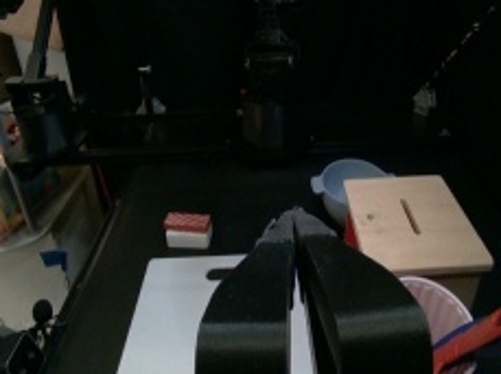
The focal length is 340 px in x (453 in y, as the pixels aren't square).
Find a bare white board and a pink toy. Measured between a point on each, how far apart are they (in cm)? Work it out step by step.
Bare white board: at (171, 357), depth ~ 44.2 cm
Pink toy: at (191, 230), depth ~ 57.7 cm
Offset in the image plane ~ 11.2 cm
Depth offset = 57.7 - 44.2 = 13.5 cm
Distance = sqrt(offset in the image plane**2 + depth offset**2) = sqrt(11.2**2 + 13.5**2) = 17.5 cm
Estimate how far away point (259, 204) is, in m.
0.670
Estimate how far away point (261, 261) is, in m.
0.099
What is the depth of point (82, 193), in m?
0.889
